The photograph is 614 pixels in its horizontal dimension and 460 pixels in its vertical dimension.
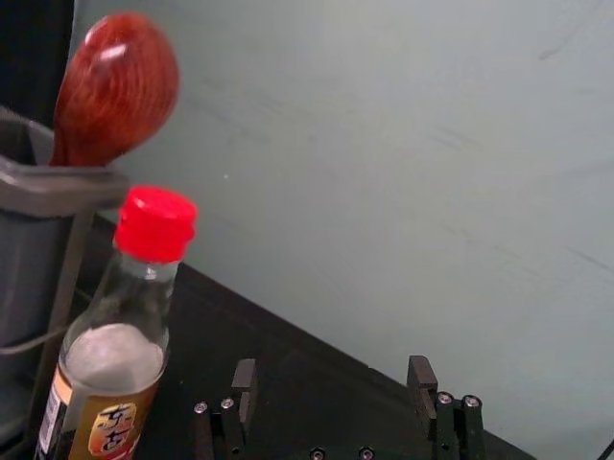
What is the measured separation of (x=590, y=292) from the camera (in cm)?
62.0

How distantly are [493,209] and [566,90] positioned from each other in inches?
8.03

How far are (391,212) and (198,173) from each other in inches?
15.72

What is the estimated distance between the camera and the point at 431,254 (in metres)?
0.68

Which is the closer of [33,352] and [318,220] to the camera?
[33,352]

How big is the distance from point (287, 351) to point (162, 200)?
26.4cm

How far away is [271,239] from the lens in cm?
76.0

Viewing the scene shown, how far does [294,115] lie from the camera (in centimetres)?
69.5

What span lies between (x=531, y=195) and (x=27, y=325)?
67.0cm

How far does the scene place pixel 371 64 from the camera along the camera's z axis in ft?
2.08

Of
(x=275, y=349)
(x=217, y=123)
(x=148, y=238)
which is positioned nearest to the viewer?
(x=148, y=238)

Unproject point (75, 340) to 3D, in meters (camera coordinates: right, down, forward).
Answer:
(-0.104, 0.050, 0.169)

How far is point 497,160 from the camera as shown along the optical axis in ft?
2.02

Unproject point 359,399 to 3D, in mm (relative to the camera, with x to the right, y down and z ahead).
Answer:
(51, 163, 363)

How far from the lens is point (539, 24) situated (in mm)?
553

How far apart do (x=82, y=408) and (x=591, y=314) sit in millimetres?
741

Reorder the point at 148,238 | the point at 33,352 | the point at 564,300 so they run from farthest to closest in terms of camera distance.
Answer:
the point at 564,300, the point at 33,352, the point at 148,238

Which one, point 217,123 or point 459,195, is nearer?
point 459,195

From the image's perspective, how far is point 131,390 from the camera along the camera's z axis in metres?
0.17

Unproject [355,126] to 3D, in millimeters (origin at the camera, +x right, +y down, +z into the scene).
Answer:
(87, -183, 666)

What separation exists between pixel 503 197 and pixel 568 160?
0.352 ft

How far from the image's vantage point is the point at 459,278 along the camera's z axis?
2.209 feet

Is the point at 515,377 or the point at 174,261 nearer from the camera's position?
the point at 174,261
